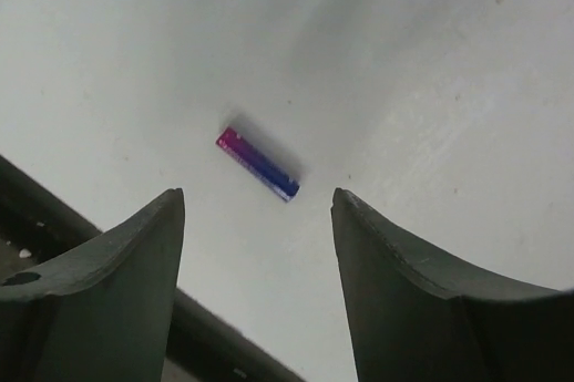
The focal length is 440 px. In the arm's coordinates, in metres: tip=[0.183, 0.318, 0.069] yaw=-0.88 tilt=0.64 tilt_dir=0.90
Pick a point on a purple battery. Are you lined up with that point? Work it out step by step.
Purple battery: pixel (232, 142)
Where the gripper would land if lowered vertically: (276, 157)
Gap right in the picture ~ -0.021 m
Gap up in the picture ~ 0.007 m
Picture right, in the arm's axes = (cos(yaw), sin(yaw)) = (cos(-0.88), sin(-0.88)) = (0.637, -0.771)
Picture up, in the arm's axes = (-sin(yaw), cos(yaw)) = (0.771, 0.637)
Move = gap right * picture right + gap up * picture up = -0.021 * (0.637, -0.771) + 0.007 * (0.771, 0.637) = (-0.008, 0.021) m
Target = tip + move = (0.183, 0.318) + (-0.008, 0.021) = (0.175, 0.339) m
Length of the move = sqrt((-0.008)**2 + 0.021**2) = 0.022 m
Lined up (within 0.02 m)? 0.022 >= 0.02, so no
